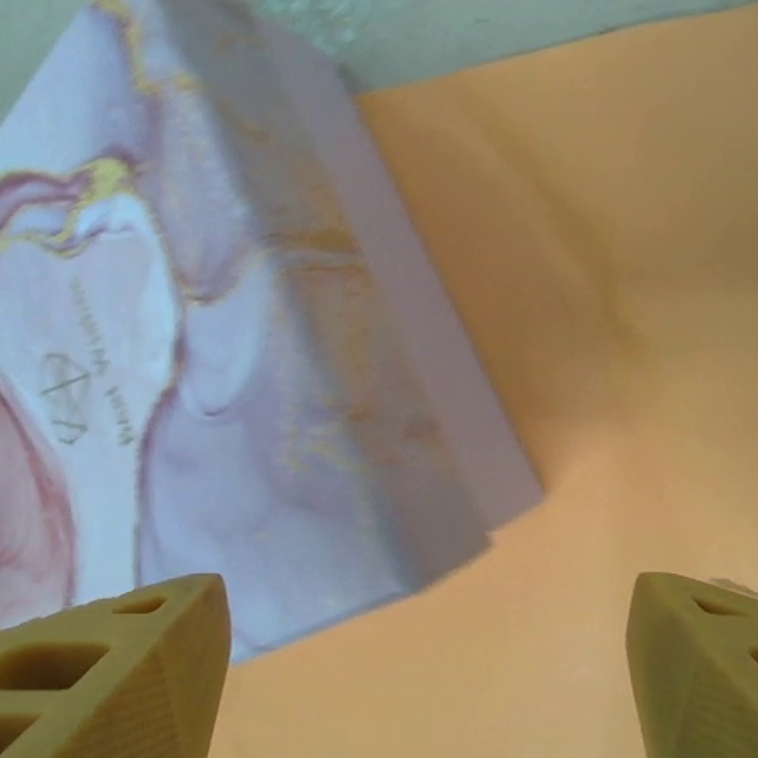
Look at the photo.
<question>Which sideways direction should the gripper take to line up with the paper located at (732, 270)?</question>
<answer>right</answer>
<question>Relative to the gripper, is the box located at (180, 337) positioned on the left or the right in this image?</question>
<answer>left</answer>
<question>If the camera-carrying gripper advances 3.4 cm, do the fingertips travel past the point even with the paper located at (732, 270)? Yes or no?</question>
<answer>No.</answer>
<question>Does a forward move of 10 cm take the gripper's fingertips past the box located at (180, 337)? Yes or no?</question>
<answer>Yes.</answer>
